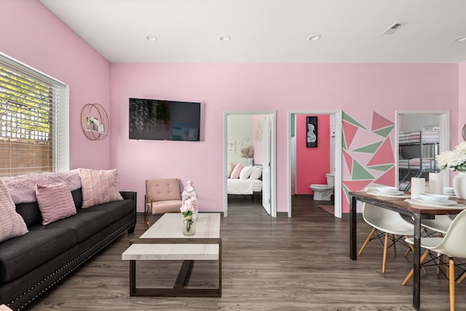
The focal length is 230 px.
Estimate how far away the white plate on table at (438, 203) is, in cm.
182.7
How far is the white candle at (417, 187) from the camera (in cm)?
209.8
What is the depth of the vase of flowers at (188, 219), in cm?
218.9
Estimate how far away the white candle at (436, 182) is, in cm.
212.9
